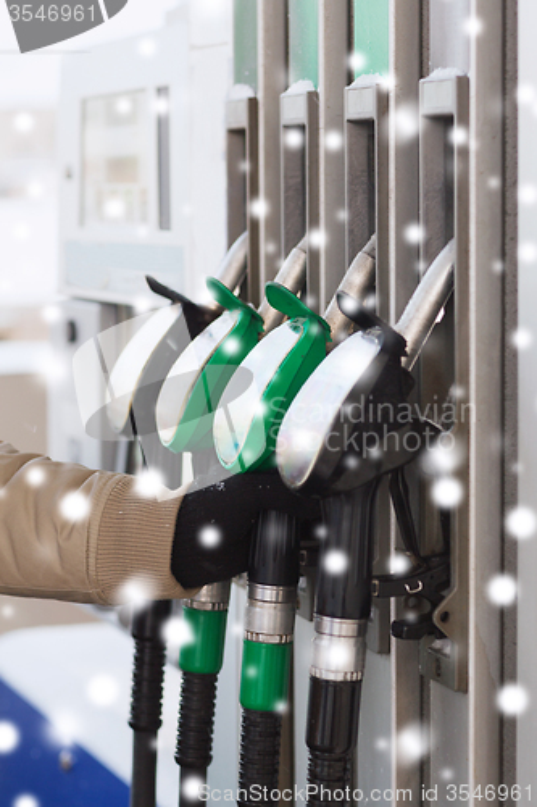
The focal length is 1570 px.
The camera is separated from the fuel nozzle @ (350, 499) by 1.28 m.
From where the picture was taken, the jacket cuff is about 1.36 m away.
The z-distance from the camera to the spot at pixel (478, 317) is 1.34 m.
